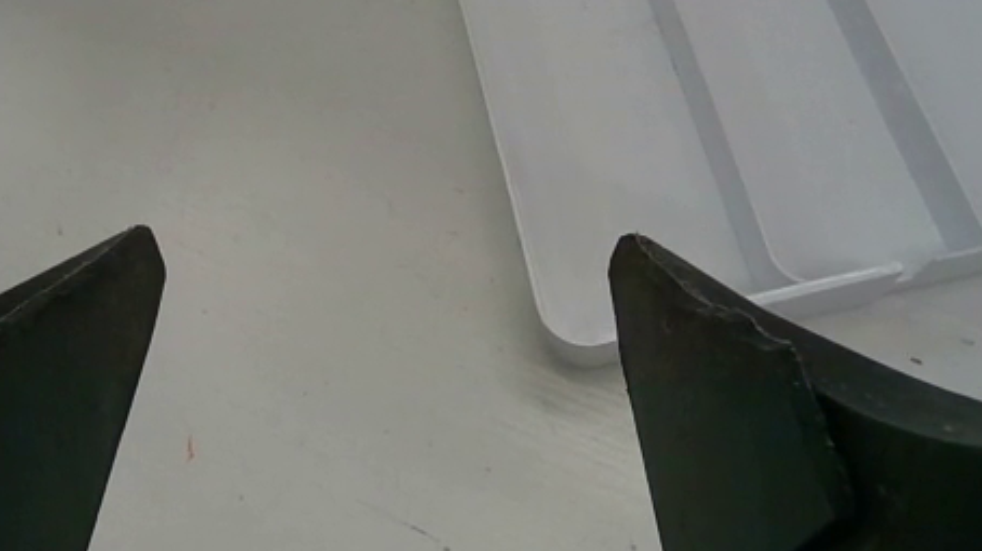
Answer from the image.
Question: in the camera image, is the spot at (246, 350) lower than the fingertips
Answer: Yes.

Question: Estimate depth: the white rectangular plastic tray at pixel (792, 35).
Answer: 40.3 centimetres.

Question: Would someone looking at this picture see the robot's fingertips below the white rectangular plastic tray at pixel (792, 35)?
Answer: Yes.

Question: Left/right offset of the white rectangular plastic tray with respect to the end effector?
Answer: 18.3 centimetres to the right.

